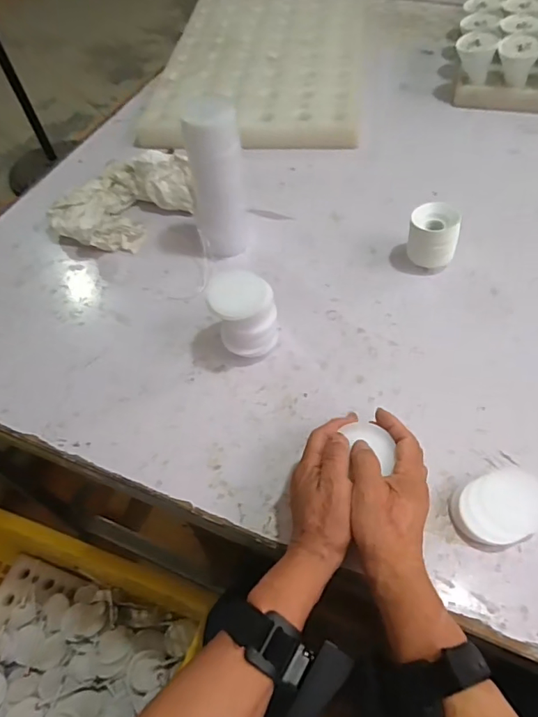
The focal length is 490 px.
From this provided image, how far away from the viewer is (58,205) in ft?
2.39

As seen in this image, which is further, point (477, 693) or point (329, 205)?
point (329, 205)

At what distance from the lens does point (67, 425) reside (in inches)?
21.56

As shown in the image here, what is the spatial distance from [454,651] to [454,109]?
34.42 inches

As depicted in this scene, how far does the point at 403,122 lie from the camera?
0.85 meters

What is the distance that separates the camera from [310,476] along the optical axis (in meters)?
0.40

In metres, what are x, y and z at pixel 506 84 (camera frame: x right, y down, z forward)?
(0.402, -0.463, 0.834)

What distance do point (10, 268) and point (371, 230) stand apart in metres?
0.51

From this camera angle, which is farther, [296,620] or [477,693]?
[296,620]

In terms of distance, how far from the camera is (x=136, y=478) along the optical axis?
0.50 metres

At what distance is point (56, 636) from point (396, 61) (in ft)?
4.50

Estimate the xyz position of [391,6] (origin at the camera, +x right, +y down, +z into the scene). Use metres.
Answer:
(0.276, -0.792, 1.123)

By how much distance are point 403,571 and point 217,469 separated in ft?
0.71

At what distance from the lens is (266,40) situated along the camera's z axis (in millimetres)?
1023

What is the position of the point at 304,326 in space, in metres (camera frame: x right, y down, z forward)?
(0.044, -0.039, 0.604)

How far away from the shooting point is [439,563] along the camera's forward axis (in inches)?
16.82

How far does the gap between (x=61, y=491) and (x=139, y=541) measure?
0.710ft

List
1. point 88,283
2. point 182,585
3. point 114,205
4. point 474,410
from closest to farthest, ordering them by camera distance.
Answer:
point 474,410 → point 88,283 → point 114,205 → point 182,585

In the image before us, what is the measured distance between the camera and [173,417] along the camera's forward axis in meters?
0.54

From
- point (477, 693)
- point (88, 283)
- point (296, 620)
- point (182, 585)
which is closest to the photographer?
point (477, 693)

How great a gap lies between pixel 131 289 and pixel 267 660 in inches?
19.45

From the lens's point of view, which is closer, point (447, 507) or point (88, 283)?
point (447, 507)

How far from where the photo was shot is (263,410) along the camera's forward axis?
0.54 metres
